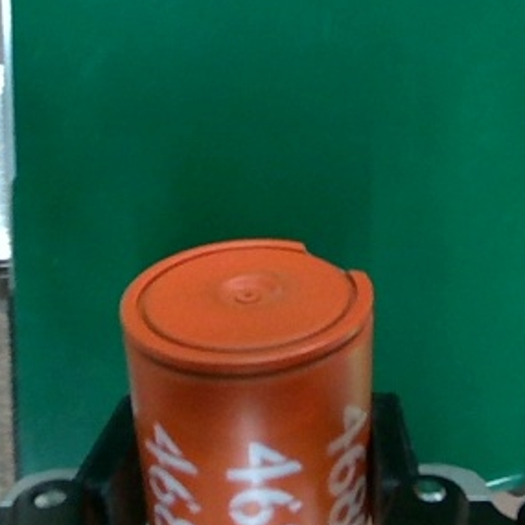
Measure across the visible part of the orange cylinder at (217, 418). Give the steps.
Actual span ~ 4.2 cm
Edge pixels: (135, 418), (367, 418)
Span in the image = 367 - 135 = 232 px
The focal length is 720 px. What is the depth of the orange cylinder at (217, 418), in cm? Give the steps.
Depth = focal length * actual span / span in the image = 720 * 4.2 / 232 = 13.0 cm
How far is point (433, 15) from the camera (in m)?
0.194
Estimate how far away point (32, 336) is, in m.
0.178
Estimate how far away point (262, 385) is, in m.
0.118
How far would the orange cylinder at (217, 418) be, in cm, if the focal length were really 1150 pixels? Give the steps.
Depth = focal length * actual span / span in the image = 1150 * 4.2 / 232 = 20.8 cm
